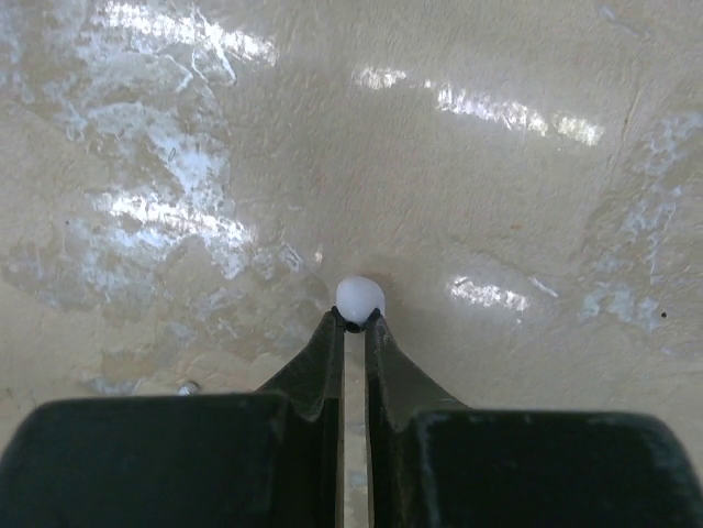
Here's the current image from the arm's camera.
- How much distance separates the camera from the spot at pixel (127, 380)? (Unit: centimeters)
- 17.6cm.
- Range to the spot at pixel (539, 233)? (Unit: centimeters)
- 14.7cm.
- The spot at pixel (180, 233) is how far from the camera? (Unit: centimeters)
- 15.5cm.
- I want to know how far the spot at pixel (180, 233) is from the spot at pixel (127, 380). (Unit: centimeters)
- 6.9cm.
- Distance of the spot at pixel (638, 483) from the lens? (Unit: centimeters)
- 3.0cm.
